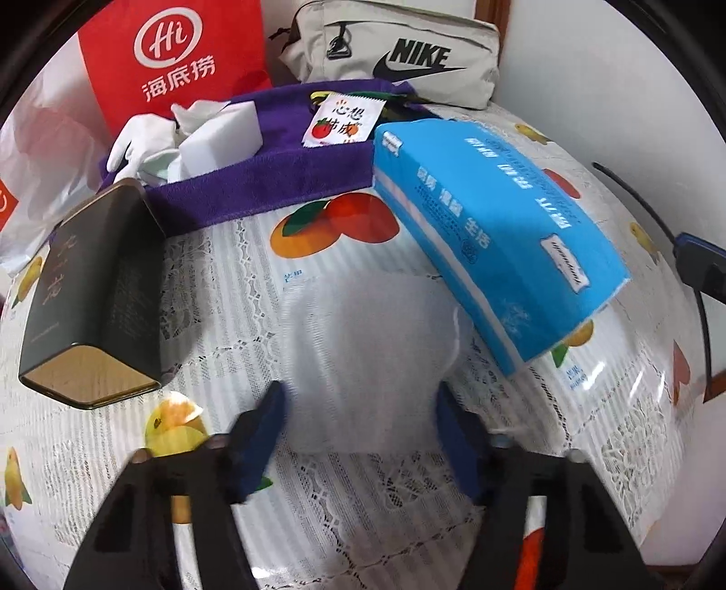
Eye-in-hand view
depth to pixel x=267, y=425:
4 inches
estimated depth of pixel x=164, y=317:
5 inches
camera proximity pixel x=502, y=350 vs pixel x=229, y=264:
Pixel x=502, y=350
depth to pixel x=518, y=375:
5 inches
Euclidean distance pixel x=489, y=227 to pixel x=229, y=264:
6 inches
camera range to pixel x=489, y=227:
4 inches
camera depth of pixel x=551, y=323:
3 inches
